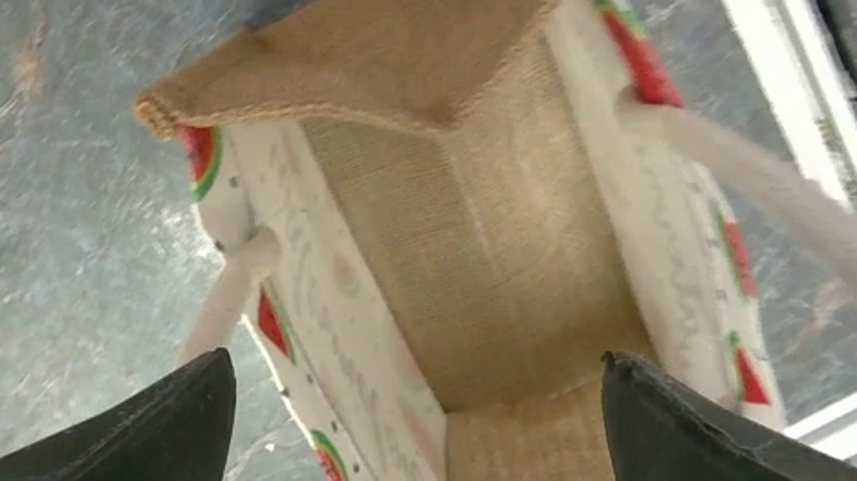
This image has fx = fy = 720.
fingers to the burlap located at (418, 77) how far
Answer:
10.6 cm
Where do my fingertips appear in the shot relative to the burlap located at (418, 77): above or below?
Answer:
below
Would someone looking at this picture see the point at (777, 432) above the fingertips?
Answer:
no
